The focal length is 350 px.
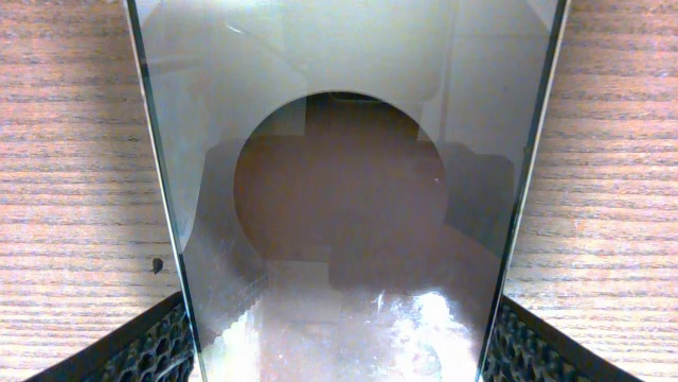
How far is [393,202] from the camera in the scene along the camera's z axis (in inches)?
3.10

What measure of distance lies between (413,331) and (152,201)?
0.075 m

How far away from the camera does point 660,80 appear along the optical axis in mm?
73

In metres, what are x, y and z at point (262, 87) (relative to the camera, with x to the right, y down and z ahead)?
(-0.016, -0.021, 0.070)

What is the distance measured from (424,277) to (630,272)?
0.187ft

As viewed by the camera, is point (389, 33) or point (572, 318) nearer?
point (389, 33)

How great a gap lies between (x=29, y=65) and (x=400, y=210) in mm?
86

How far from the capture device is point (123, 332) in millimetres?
69

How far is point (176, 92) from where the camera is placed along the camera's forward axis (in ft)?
0.234

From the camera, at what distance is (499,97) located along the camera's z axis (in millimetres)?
71

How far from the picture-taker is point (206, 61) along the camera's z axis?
6.9 centimetres

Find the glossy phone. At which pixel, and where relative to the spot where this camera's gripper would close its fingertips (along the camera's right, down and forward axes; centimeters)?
[339,159], offset (0.0, -4.1, -2.0)

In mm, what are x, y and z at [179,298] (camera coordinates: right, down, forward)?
(-42, 28, 88)

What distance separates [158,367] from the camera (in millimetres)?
80

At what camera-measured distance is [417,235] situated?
82mm

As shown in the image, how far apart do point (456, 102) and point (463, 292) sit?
4.7cm

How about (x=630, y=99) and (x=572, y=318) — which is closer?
(x=630, y=99)
